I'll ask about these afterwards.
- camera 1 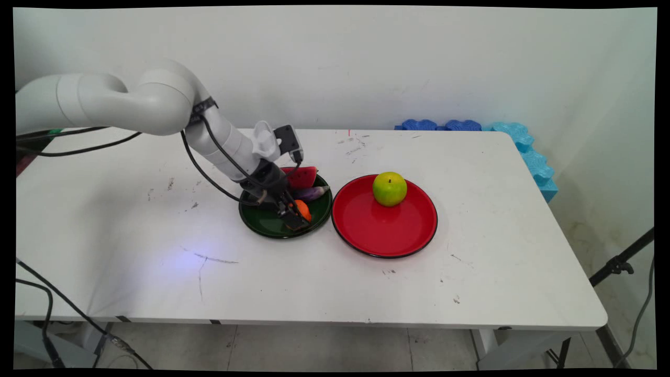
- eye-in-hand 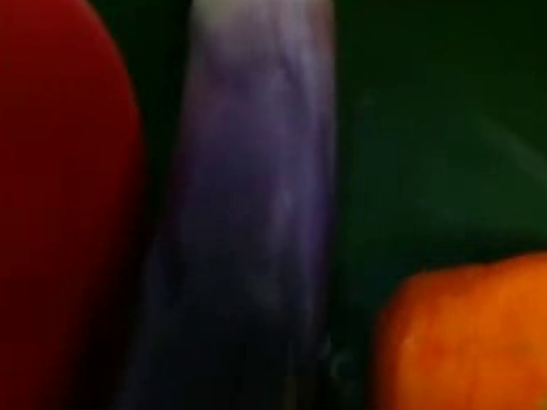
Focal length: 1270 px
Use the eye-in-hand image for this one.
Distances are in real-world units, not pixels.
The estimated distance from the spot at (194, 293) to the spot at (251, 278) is 0.4 in.
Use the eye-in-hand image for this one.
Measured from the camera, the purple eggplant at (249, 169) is 7.5 in away.
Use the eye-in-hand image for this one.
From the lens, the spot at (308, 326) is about 7.6 in away.
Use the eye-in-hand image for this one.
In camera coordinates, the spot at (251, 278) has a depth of 7.5 in.
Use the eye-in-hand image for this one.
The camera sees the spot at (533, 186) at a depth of 8.8 in.
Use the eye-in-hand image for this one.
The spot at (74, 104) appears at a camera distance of 7.4 in.
